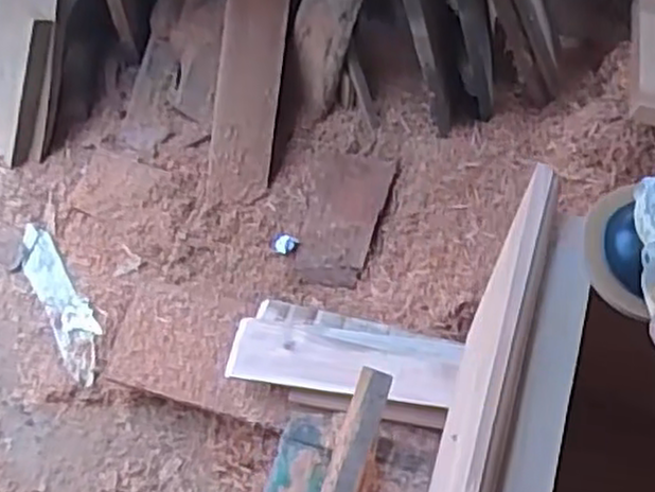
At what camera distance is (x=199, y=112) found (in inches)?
57.86

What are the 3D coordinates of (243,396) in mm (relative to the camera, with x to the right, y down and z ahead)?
(-131, 235, 1229)

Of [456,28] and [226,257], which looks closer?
[456,28]

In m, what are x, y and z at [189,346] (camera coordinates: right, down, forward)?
(-0.222, 0.161, 1.266)

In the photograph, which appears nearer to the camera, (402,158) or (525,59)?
(525,59)

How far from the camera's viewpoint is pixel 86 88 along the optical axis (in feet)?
4.868

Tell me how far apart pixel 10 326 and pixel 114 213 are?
26.7 cm

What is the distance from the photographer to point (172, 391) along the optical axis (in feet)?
4.100

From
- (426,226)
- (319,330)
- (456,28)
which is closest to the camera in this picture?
(456,28)

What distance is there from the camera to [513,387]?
0.474 metres

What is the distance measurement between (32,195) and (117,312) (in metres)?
0.286

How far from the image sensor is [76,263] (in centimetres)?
143.8

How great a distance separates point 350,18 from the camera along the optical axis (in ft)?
4.314

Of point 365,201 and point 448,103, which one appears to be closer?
point 448,103

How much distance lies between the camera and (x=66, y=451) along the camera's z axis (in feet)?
4.384

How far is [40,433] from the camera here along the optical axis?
1352 mm

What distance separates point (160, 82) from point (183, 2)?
0.157 meters

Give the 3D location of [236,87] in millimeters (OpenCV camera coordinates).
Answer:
(-167, -294, 1429)

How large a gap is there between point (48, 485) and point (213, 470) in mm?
273

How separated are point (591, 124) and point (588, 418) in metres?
0.589

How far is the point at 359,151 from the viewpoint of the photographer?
143.9 cm

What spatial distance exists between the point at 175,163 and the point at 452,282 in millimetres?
573

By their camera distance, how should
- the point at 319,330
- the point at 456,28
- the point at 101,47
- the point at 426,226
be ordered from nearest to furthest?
the point at 456,28 → the point at 319,330 → the point at 426,226 → the point at 101,47
